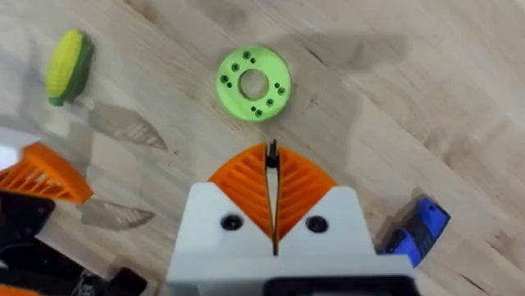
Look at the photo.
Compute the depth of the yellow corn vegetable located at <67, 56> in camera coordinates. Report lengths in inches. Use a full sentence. Measured from the camera, the yellow corn vegetable located at <67, 56> is 13.6 inches away.
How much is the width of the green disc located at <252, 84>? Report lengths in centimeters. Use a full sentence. Edge to edge, the green disc located at <252, 84> spans 8.7 centimeters.
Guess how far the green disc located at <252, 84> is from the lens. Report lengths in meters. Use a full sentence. The camera is separated from the green disc located at <252, 84> by 0.370 meters.
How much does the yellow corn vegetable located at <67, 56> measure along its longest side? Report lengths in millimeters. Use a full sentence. The span of the yellow corn vegetable located at <67, 56> along its longest direction is 98 millimeters.
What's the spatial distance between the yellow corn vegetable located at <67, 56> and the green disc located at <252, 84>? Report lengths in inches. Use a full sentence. The yellow corn vegetable located at <67, 56> and the green disc located at <252, 84> are 8.4 inches apart.
